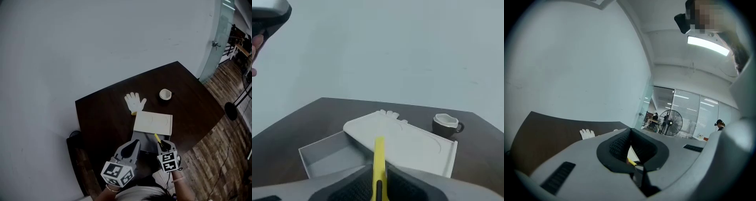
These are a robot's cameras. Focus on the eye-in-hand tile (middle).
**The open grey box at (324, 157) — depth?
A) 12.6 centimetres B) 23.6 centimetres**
B

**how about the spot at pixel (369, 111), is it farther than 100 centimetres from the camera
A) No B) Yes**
A

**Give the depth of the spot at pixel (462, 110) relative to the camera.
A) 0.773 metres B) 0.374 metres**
A

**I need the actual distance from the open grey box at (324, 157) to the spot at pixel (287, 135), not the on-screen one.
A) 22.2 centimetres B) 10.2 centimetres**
A

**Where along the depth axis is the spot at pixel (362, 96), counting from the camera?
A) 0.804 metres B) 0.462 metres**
A

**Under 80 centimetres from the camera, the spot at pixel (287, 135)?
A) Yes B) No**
A

